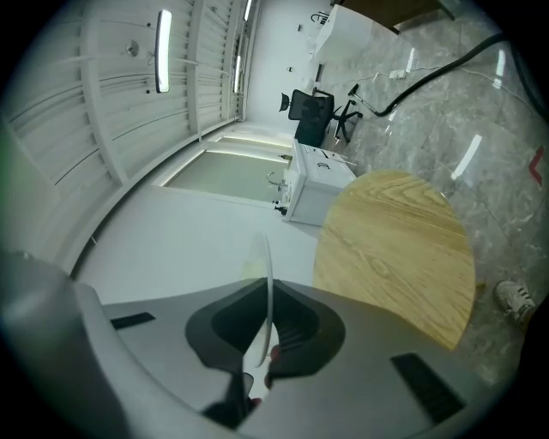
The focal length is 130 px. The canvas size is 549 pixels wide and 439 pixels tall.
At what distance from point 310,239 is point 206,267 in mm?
851

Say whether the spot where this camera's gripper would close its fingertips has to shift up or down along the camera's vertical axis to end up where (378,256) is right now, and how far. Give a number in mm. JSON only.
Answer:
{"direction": "down", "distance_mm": 37}

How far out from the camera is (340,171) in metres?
1.123

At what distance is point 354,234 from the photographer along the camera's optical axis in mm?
339

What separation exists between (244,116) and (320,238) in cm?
515.1

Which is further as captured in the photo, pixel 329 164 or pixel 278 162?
pixel 278 162

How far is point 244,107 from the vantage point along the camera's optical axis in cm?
370.3

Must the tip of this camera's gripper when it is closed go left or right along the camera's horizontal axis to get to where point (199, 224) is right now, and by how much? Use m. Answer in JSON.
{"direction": "left", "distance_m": 0.633}

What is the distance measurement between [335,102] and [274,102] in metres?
2.614

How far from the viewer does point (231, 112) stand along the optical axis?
3.505m

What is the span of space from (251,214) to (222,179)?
916mm

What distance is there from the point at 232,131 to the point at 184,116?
1428mm

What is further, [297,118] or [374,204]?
[297,118]

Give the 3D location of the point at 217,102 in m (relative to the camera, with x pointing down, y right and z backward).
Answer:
(-3.094, -1.525, -2.686)

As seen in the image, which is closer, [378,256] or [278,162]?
[378,256]

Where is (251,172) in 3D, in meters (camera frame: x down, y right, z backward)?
(-0.685, -0.345, -1.966)

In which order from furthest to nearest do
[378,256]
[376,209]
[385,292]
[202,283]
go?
[202,283] → [376,209] → [378,256] → [385,292]

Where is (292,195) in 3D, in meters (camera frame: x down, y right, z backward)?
(-0.185, 0.158, -1.107)

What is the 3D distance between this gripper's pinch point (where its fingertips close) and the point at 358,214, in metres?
0.344

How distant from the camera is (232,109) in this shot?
11.571 ft

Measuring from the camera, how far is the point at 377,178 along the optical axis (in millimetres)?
264

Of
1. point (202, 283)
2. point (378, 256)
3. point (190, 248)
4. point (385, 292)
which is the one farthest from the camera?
point (190, 248)

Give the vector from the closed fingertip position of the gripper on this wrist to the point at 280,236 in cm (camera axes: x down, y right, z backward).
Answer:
(11.4, 6.0, -97.6)

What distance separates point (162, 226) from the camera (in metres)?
0.941

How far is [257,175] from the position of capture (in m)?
1.939

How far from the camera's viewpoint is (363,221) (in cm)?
31.1

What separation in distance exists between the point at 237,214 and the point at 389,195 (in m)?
1.109
